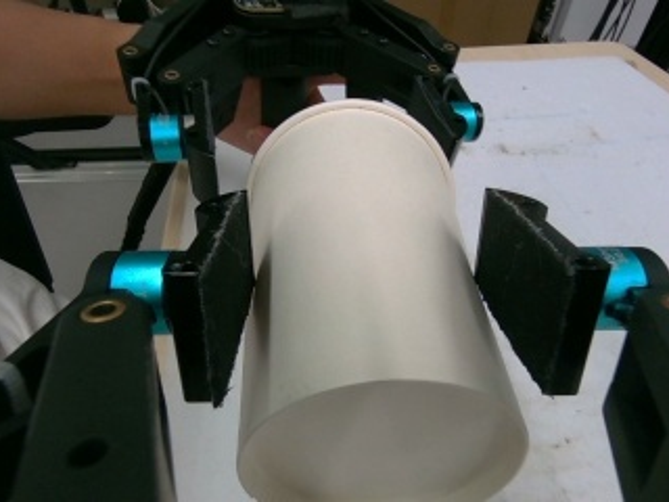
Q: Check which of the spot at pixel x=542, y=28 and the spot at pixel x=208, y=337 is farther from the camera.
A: the spot at pixel x=542, y=28
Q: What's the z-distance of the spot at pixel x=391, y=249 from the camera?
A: 9.0 centimeters
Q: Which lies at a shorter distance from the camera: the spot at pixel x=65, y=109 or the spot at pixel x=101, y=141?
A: the spot at pixel x=65, y=109
